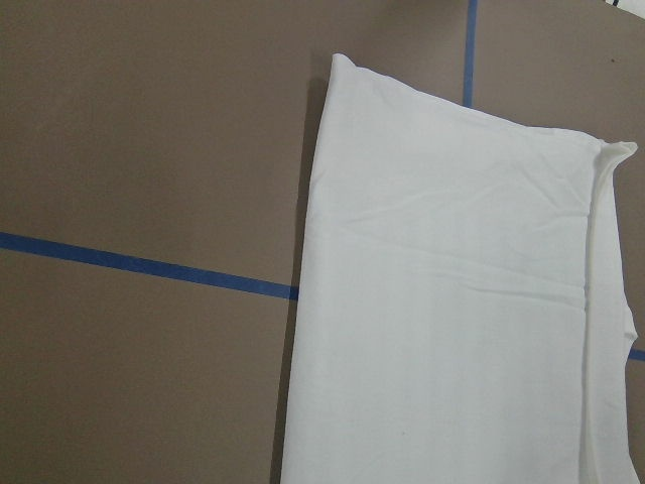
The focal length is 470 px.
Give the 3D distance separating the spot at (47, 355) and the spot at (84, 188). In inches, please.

4.3 inches

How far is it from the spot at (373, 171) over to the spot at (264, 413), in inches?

8.1 inches

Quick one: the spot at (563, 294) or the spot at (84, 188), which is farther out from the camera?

the spot at (563, 294)

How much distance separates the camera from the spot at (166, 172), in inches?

13.2 inches

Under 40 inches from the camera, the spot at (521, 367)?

yes

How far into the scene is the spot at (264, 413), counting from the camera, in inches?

12.5 inches

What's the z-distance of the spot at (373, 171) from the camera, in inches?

15.3 inches

